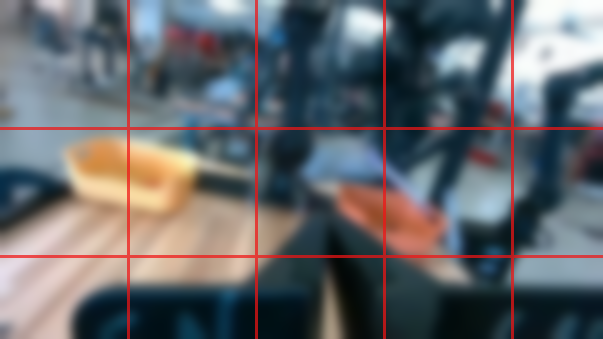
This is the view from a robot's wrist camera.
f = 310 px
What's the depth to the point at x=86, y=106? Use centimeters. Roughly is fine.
The camera is separated from the point at x=86, y=106 by 400 centimetres.
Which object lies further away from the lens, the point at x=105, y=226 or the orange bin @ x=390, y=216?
Out of the point at x=105, y=226 and the orange bin @ x=390, y=216, the one further from the camera is the orange bin @ x=390, y=216.
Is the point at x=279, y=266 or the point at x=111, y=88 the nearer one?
When the point at x=279, y=266 and the point at x=111, y=88 are compared by distance to the camera, the closer is the point at x=279, y=266.
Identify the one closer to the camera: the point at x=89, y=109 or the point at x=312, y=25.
When the point at x=89, y=109 and the point at x=312, y=25 are compared by distance to the camera, the closer is the point at x=312, y=25.
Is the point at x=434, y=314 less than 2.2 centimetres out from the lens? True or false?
false
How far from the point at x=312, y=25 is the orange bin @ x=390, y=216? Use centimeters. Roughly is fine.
The distance from the orange bin @ x=390, y=216 to the point at x=312, y=25 is 42 centimetres.
